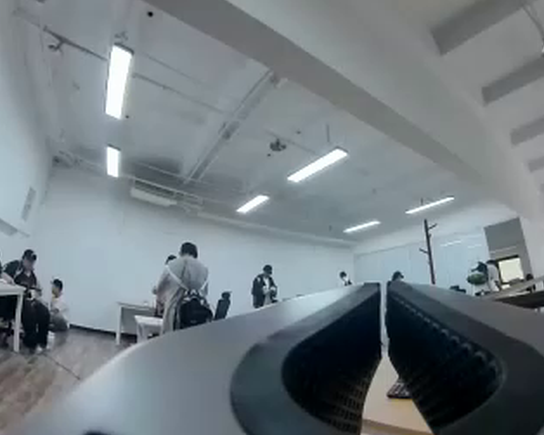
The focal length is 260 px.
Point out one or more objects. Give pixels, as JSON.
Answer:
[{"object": "table", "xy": [394, 416]}]

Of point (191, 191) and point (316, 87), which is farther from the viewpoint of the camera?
point (191, 191)

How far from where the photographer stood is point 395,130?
1584 millimetres

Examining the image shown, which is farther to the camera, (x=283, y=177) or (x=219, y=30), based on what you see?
(x=283, y=177)

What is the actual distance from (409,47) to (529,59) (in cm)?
227.5

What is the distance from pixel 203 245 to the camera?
268.08 inches

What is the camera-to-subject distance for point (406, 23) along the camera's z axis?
1.839 m

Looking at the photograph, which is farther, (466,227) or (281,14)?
(466,227)

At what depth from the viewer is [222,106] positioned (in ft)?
12.355

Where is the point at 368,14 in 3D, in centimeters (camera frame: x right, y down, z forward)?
(59.6, -149.7, 148.9)

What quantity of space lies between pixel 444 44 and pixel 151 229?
6.685 metres

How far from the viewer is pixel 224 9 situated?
3.185ft

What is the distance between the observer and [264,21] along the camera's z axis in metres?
1.009

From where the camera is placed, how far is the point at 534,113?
2.742 m

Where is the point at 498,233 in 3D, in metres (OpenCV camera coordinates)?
(5.032, 0.634, 4.589)

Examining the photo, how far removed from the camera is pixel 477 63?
228.8 cm

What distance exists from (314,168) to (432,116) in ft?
7.229

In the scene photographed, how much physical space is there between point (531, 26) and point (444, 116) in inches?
77.01
